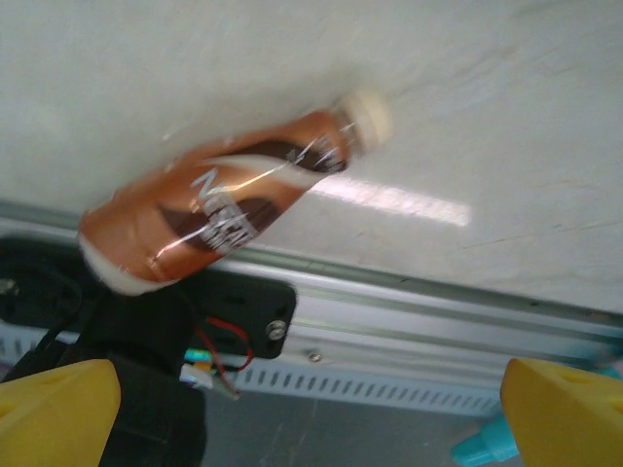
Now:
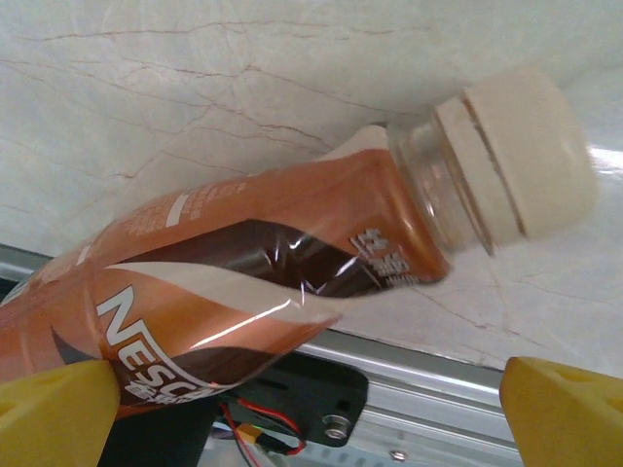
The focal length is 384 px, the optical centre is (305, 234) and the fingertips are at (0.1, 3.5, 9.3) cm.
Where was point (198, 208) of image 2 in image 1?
[240, 139]
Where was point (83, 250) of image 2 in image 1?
[167, 165]
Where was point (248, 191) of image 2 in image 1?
[264, 130]
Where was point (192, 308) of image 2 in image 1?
[248, 174]
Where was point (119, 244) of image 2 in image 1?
[196, 157]
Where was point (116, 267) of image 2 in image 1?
[201, 163]
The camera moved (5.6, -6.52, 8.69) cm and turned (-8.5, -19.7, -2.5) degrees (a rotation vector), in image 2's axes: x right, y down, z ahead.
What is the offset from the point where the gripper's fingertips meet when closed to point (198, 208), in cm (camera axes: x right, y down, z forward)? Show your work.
Match in image 1: (240, 139)
Lens distortion: small
Corrected for the turn = (240, 139) rotated by (8.5, 19.7, 2.5) degrees = (379, 75)
Disparity in x = 379 − 198 = 181 px
Pixels from centre = 379 − 305 = 74 px
Depth = (focal length × move right − pixels from centre × move ahead) ÷ disparity = (384 × 5.6 − 74 × 8.69) ÷ 181 = (2150.4 − 643.06) ÷ 181 = 1507.34 ÷ 181 = 8.3 cm
Right of the camera = (x − centre x) × depth ÷ focal length = (198 − 305) × 8.3 ÷ 384 = -2.3 cm
Down from the camera = (y − centre y) × depth ÷ focal length = (208 − 234) × 8.3 ÷ 384 = -0.6 cm
From the fingertips = (right, down, depth) − fingertips = (-2.3, -0.6, 8.3) − (0.1, 3.5, 9.3) = (-2.4, -4.1, -1.0) cm
Between the fingers? no
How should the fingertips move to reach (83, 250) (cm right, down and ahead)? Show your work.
Match in image 1: (167, 165)
Lens distortion: small
Corrected for the turn = (167, 165) rotated by (8.5, 19.7, 2.5) degrees = (307, 107)
Disparity in x = 307 − 83 = 224 px
Pixels from centre = 307 − 305 = 2 px
Depth = (focal length × move right − pixels from centre × move ahead) ÷ disparity = (384 × 5.6 − 2 × 8.69) ÷ 224 = (2150.4 − 17.38) ÷ 224 = 2133.02 ÷ 224 = 9.5 cm
Right of the camera = (x − centre x) × depth ÷ focal length = (83 − 305) × 9.5 ÷ 384 = -5.5 cm
Down from the camera = (y − centre y) × depth ÷ focal length = (250 − 234) × 9.5 ÷ 384 = 0.4 cm
From the fingertips = (right, down, depth) − fingertips = (-5.5, 0.4, 9.5) − (0.1, 3.5, 9.3) = (-5.6, -3.1, 0.2) cm
Between the fingers? no
